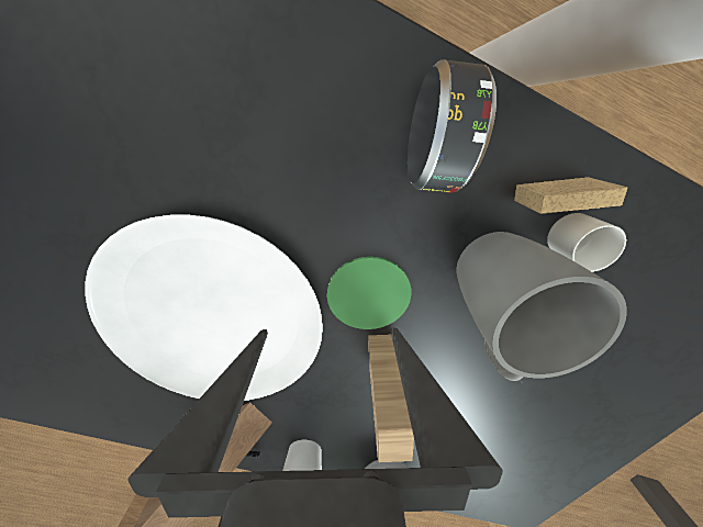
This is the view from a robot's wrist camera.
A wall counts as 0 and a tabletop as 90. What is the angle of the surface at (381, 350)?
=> about 0°
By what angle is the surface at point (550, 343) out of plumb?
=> about 1°
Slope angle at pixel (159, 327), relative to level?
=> about 0°
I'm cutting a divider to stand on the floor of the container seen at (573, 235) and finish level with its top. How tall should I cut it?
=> about 3.6 centimeters
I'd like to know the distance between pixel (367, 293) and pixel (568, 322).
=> about 18.6 centimeters
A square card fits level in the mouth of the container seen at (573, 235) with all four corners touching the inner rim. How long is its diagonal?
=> about 4.3 centimeters
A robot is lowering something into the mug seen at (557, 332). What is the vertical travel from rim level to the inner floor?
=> about 10.0 centimeters
